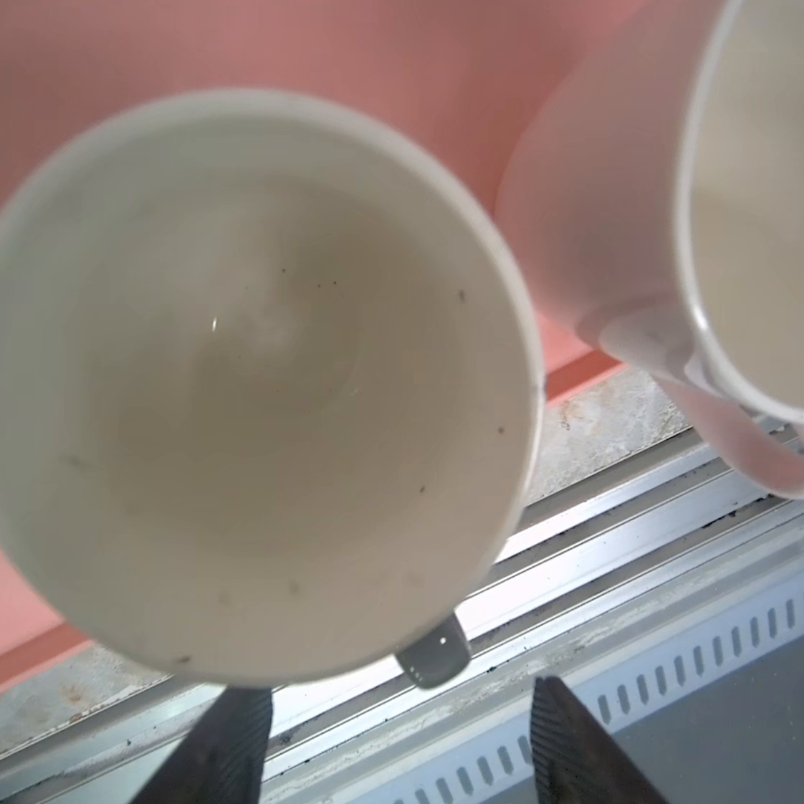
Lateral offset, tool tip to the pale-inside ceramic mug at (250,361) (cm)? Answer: left by 4.5
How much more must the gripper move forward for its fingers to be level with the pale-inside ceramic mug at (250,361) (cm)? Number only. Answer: 7.9
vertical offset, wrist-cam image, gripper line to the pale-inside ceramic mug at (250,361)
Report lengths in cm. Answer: up by 3.6
